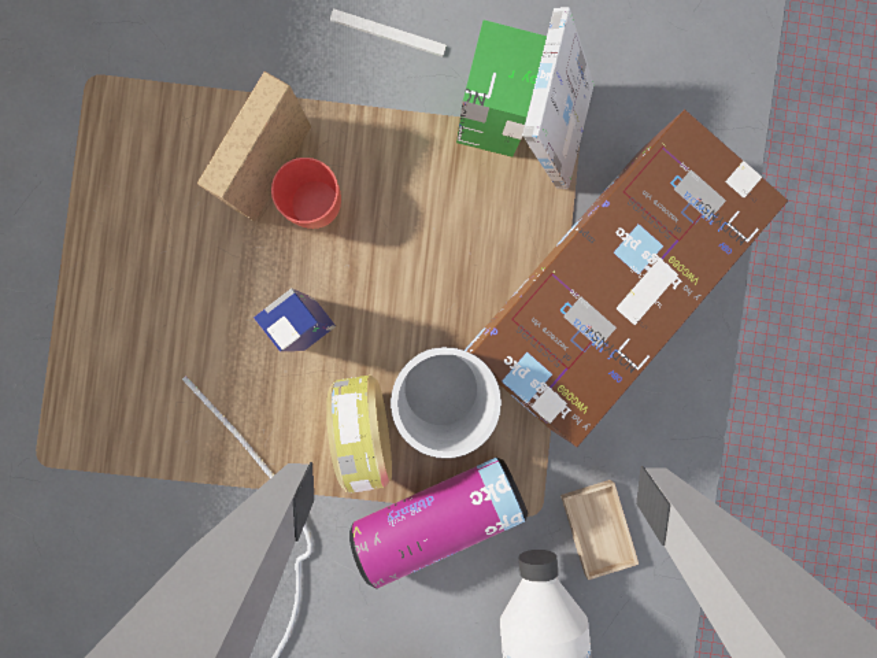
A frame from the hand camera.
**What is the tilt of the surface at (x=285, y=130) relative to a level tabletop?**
90 degrees

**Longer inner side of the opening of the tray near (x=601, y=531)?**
6.6 centimeters

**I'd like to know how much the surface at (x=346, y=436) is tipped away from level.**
7 degrees

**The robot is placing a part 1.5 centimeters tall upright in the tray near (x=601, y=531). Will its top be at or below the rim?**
no

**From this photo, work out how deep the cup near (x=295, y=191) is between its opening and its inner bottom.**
4.0 centimeters

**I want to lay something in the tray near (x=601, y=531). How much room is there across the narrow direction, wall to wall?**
4.0 centimeters

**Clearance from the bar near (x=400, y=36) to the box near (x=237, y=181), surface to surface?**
9.0 centimeters

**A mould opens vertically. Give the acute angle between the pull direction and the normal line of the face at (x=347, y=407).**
34 degrees

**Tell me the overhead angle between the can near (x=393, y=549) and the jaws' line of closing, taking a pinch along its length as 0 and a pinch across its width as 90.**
24 degrees

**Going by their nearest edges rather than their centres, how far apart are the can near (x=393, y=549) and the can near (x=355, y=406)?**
2.1 centimeters

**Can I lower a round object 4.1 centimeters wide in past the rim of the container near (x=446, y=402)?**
yes

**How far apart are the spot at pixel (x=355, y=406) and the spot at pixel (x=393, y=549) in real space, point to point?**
11.4 centimeters

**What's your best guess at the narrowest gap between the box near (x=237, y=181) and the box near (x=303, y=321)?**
8.2 centimeters

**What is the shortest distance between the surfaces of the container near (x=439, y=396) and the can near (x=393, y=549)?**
3.2 centimeters

